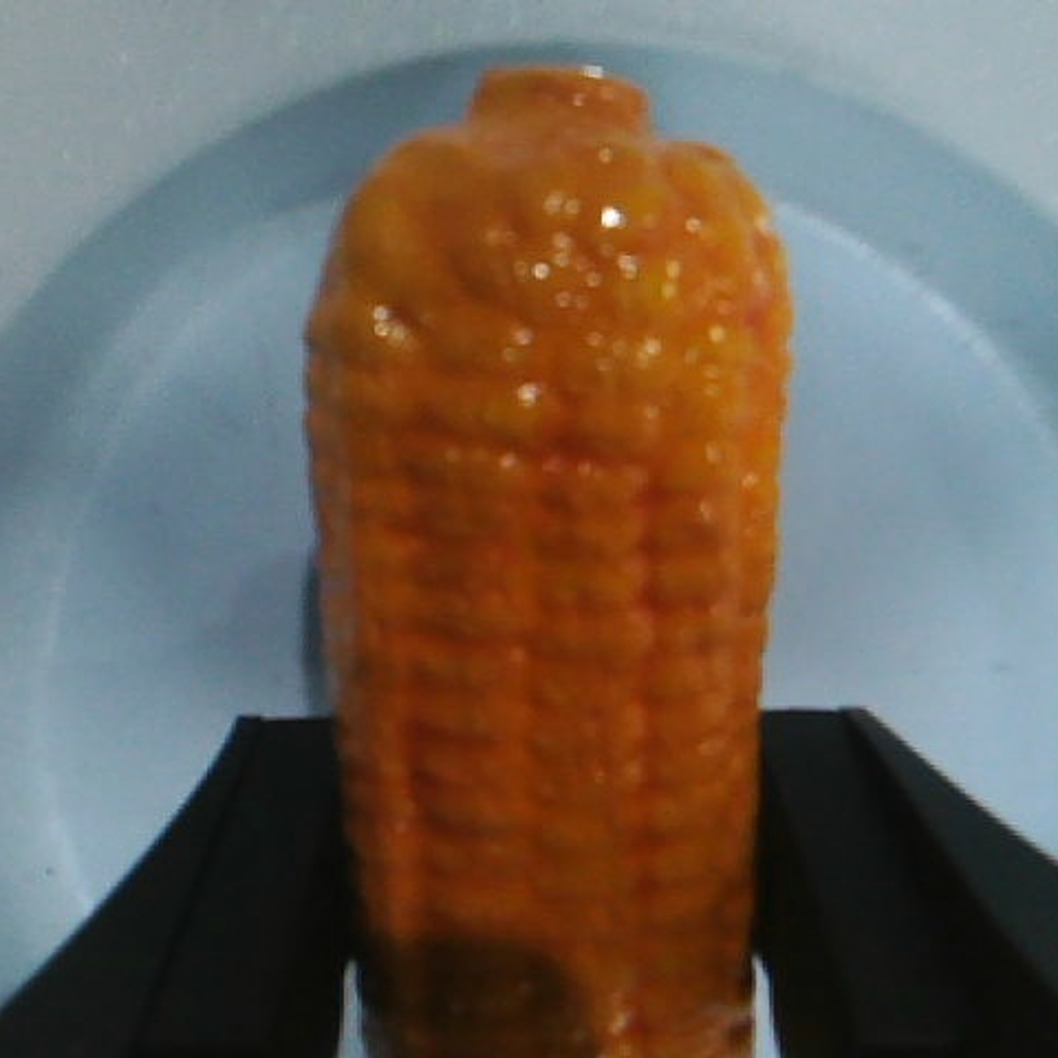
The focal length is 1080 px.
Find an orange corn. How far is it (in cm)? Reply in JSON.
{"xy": [549, 325], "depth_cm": 8.0}
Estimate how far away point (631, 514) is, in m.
0.082
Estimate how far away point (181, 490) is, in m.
0.153
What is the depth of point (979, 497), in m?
0.161
